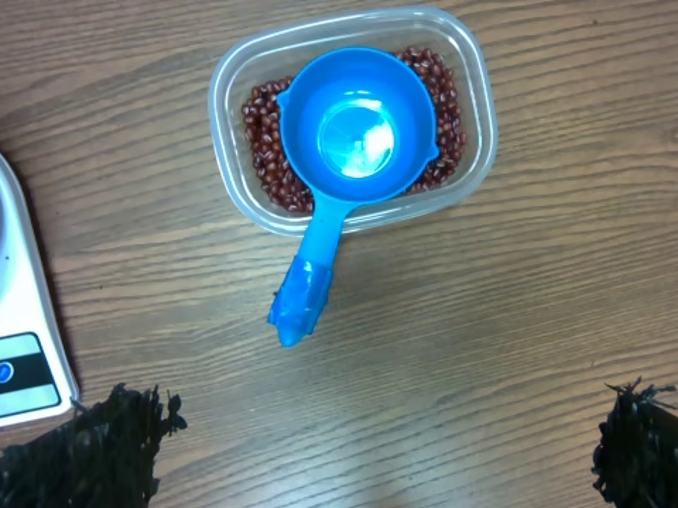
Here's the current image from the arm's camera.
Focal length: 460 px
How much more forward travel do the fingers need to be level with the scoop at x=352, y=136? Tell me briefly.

The scoop at x=352, y=136: 0.231 meters.

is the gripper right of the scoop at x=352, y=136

yes

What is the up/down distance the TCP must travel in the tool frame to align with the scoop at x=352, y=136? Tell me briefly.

I'd say 0.016 meters up.

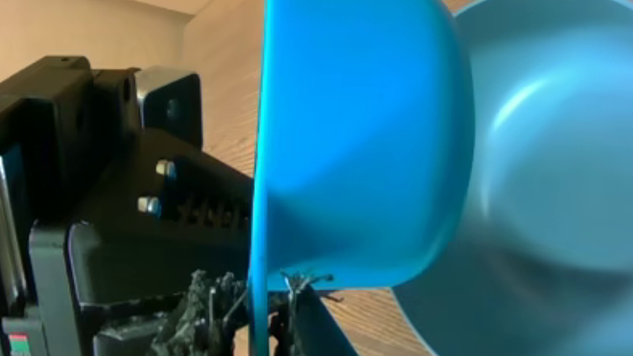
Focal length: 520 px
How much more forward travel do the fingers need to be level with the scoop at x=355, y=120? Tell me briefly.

The scoop at x=355, y=120: 0.014 meters.

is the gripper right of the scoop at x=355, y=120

no

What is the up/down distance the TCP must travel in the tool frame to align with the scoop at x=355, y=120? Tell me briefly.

I'd say 0.031 meters up.

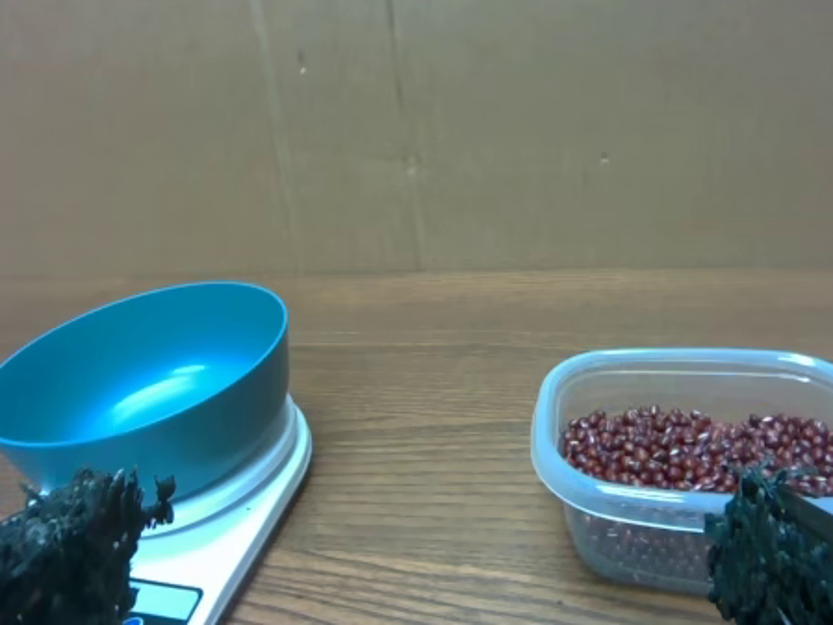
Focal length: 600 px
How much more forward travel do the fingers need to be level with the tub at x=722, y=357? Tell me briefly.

The tub at x=722, y=357: 0.211 meters.

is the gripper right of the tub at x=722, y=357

no

